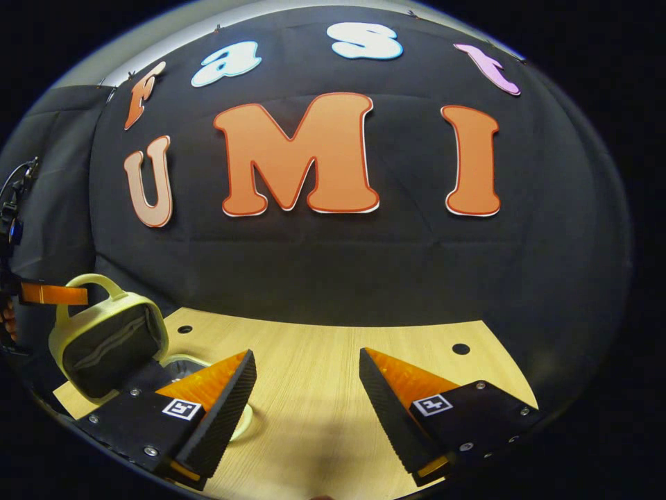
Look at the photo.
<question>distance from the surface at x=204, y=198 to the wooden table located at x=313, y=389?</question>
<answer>61.3 centimetres</answer>
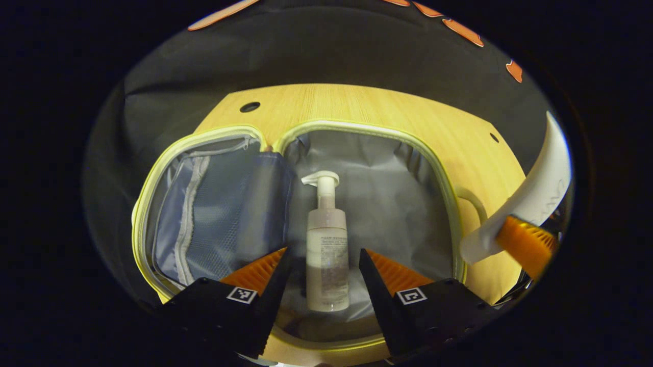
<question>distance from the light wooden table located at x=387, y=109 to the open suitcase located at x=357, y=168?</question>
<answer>25.2 centimetres</answer>
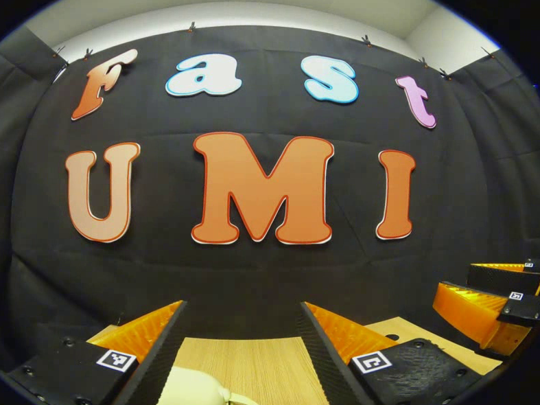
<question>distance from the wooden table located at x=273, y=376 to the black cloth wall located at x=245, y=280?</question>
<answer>31.0 centimetres</answer>
